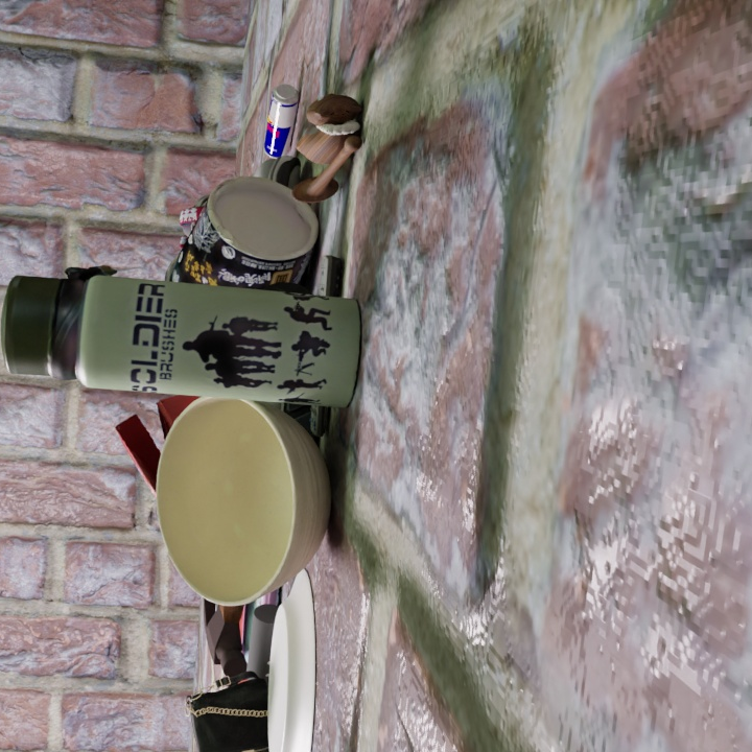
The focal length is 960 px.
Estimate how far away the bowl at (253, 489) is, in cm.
70.3
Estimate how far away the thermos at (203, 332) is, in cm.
64.1
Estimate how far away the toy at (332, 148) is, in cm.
71.0
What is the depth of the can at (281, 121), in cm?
116.2
